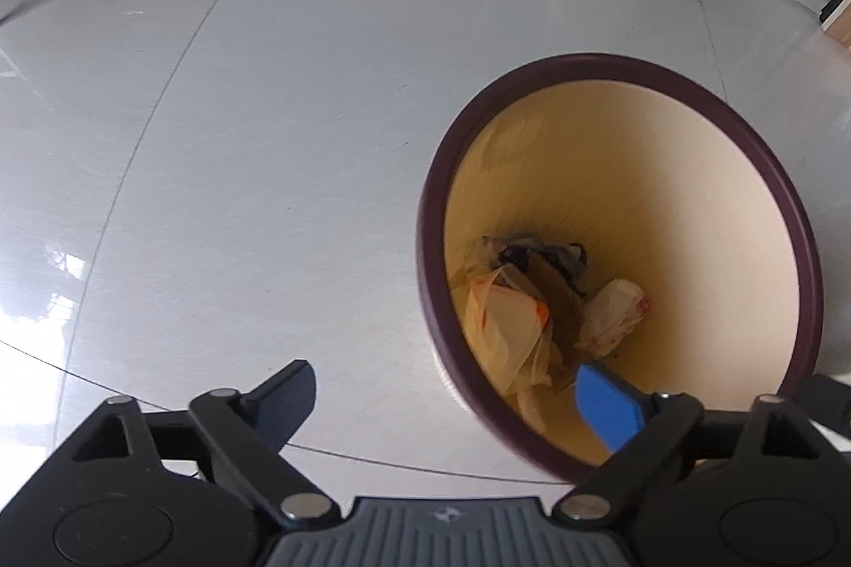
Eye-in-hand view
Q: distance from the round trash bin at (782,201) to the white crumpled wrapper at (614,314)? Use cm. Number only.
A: 19.6
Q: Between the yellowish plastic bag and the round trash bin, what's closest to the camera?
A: round trash bin
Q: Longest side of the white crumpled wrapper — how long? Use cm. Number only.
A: 8.1
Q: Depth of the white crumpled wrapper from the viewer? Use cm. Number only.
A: 40.9
